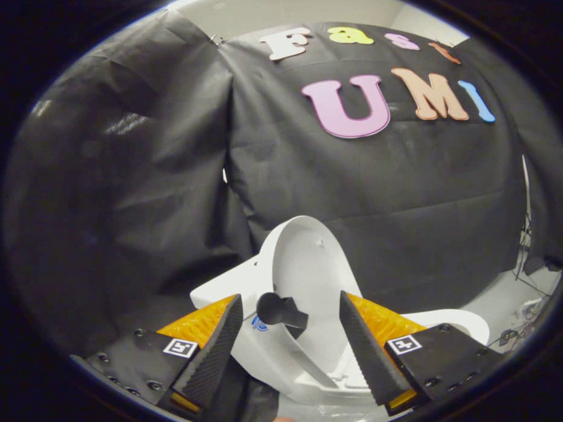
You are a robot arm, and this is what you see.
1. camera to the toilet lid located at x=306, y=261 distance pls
15.6 in
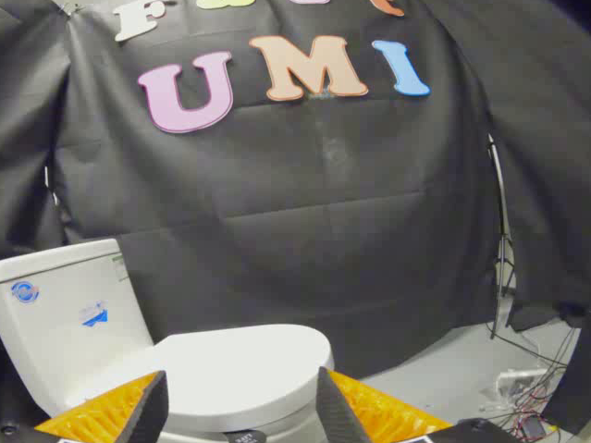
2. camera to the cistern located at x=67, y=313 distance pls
16.1 in
